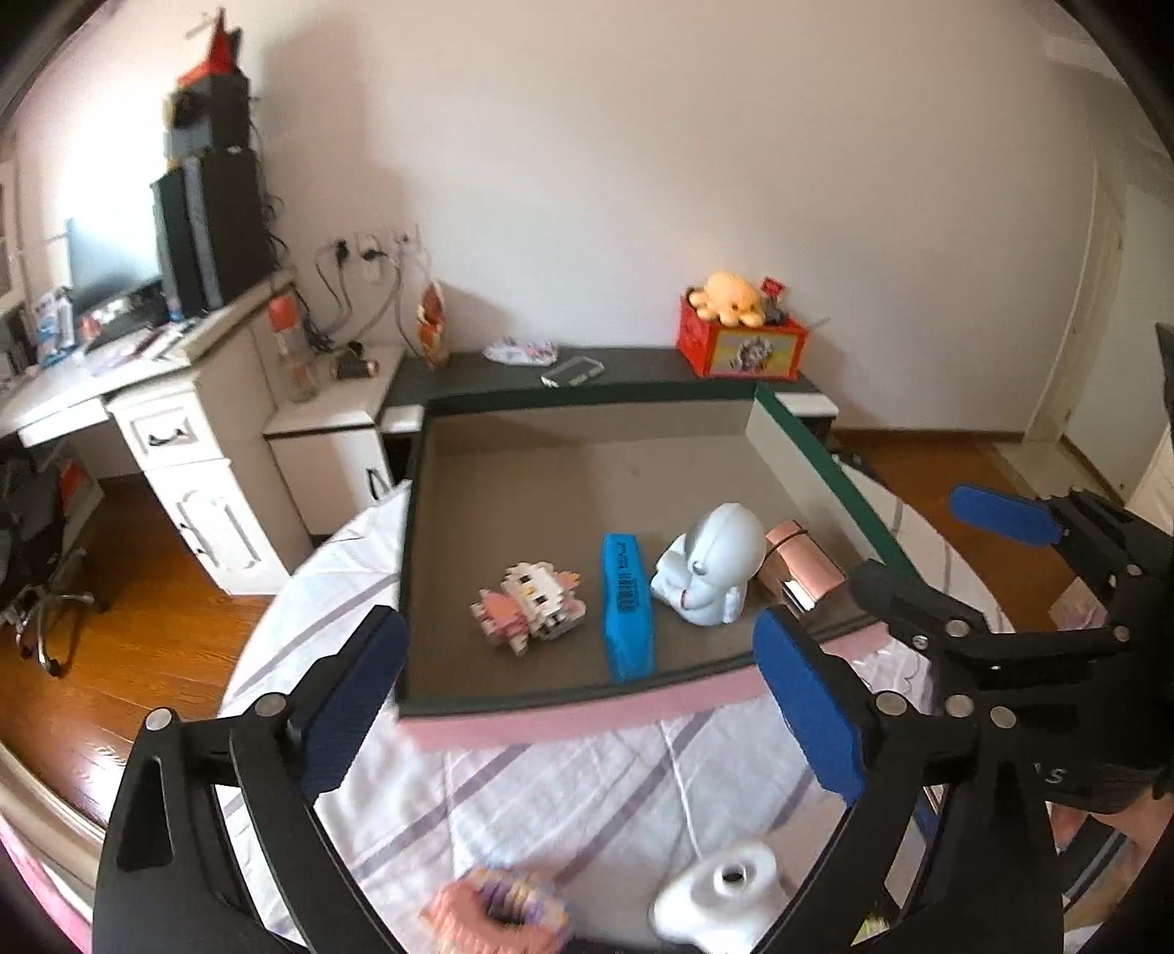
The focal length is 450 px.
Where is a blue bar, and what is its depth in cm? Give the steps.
Location: (628, 604)
Edges: (603, 609), (651, 604)
Size in the image = √((651 − 603)² + (609 − 604)²) = 48 px
True size ≈ 2.6 cm
Depth = focal length × true size ÷ size in the image = 450 × 2.6 ÷ 48 = 24.4 cm
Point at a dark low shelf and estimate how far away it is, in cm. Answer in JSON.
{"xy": [632, 368], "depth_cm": 116.9}
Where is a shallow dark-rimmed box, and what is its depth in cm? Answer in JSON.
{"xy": [558, 705], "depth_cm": 16.3}
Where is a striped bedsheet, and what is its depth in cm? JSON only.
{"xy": [573, 800], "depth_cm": 16.9}
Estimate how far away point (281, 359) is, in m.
0.891
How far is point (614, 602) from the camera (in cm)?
23.6
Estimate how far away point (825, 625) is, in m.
0.237
